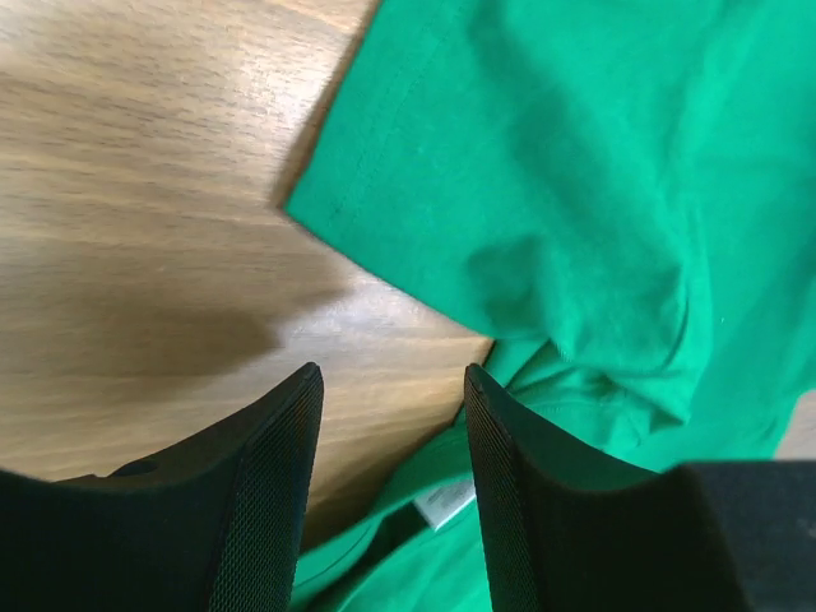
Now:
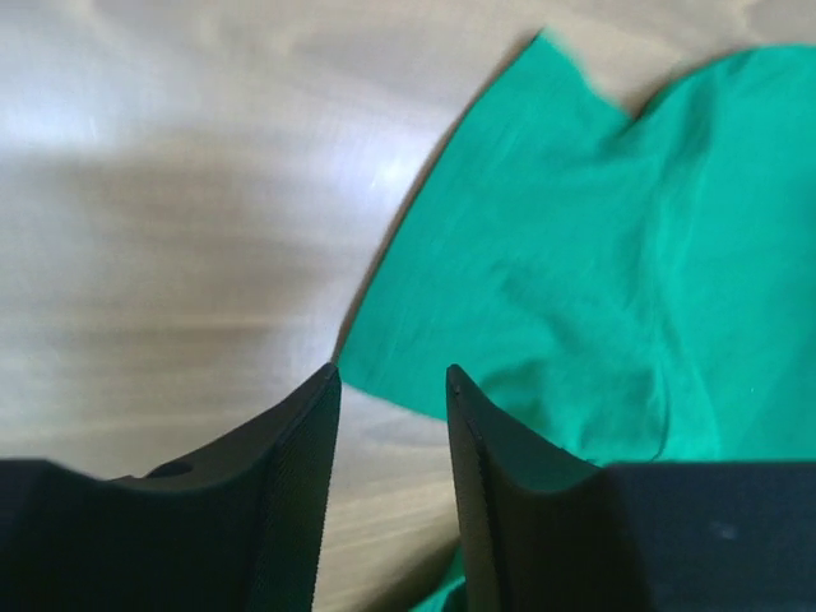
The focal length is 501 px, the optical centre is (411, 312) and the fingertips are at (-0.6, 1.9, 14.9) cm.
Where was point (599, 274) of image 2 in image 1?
[633, 135]
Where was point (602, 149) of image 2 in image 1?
out of view
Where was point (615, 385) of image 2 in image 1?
[627, 282]
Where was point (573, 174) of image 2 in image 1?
out of view
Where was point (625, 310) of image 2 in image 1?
[656, 187]
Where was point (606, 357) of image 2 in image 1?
[623, 245]
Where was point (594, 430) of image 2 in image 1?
[596, 331]
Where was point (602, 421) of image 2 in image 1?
[606, 322]
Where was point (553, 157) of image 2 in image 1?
out of view
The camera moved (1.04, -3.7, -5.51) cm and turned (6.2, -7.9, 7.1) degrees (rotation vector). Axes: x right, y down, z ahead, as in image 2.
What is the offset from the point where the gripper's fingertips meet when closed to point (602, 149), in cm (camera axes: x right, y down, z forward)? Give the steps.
Match in image 1: out of view, so can't triangulate
Estimated depth ≈ 22.9 cm
Right of the camera = (x - centre x) · depth / focal length = (602 - 411) · 22.9 / 501 = 8.7 cm
Down from the camera = (y - centre y) · depth / focal length = (149 - 312) · 22.9 / 501 = -7.5 cm
Offset = (right, down, depth) - fingertips = (8.7, -7.5, 22.9) - (-0.6, 1.9, 14.9) = (9.3, -9.4, 8.0) cm
Between the fingers? no
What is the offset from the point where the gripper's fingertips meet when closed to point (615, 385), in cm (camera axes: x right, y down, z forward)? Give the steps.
Match in image 1: (627, 282)
Lens distortion: small
Corrected for the turn = (627, 282) rotated by (-6.2, 7.9, -7.1) degrees = (711, 303)
Disparity in x = 711 - 615 = 96 px
Pixels from centre = 711 - 411 = 300 px
Depth = (focal length · move right - pixels from centre · move ahead) / disparity = (501 · 1.04 - 300 · (-5.51)) / 96 = (521.04 - (-1653)) / 96 = 2174.04 / 96 = 22.6 cm
Right of the camera = (x - centre x) · depth / focal length = (615 - 411) · 22.6 / 501 = 9.2 cm
Down from the camera = (y - centre y) · depth / focal length = (385 - 312) · 22.6 / 501 = 3.3 cm
Offset = (right, down, depth) - fingertips = (9.2, 3.3, 22.6) - (-0.6, 1.9, 14.9) = (9.8, 1.4, 7.7) cm
Between the fingers? no
